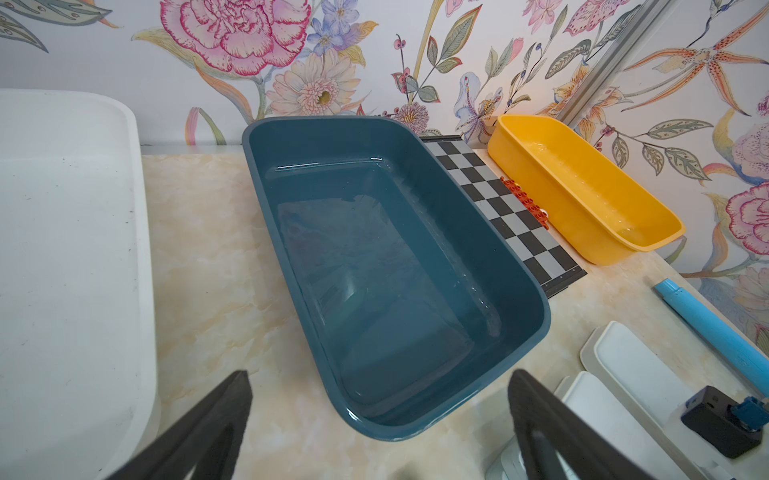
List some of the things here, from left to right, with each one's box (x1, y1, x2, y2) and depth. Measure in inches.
- dark teal plastic tray: [243, 116, 550, 441]; 12.3 in
- black and white checkerboard: [422, 136, 586, 298]; 14.6 in
- white plastic container: [485, 372, 687, 480]; 12.3 in
- yellow plastic tray: [488, 115, 685, 265]; 22.6 in
- white plastic container: [580, 322, 769, 480]; 12.9 in

